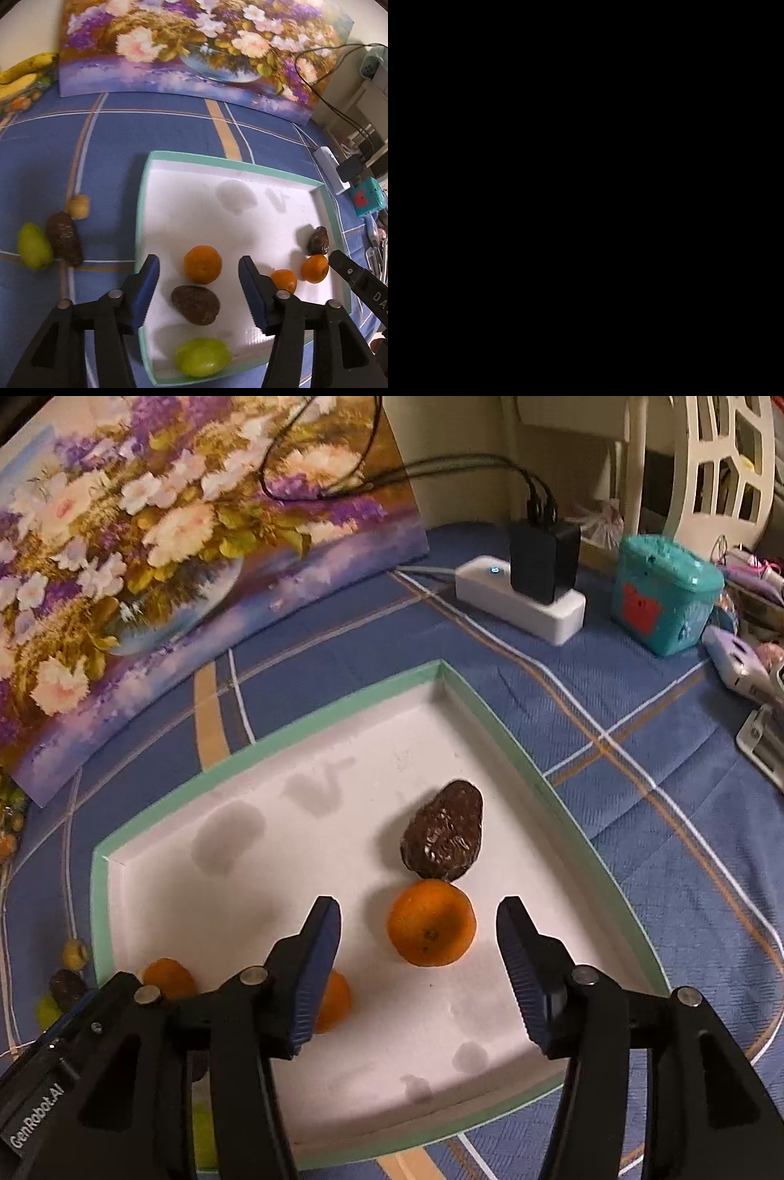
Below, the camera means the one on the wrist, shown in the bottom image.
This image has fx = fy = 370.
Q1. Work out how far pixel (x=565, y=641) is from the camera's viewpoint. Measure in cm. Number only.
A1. 25.6

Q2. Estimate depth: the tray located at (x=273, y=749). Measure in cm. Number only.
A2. 22.5

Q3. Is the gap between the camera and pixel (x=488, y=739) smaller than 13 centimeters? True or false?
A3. false

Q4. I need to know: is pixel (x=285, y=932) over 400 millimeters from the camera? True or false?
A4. false

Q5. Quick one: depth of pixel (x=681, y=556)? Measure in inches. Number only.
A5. 6.9

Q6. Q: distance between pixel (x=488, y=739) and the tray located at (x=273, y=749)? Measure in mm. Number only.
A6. 131

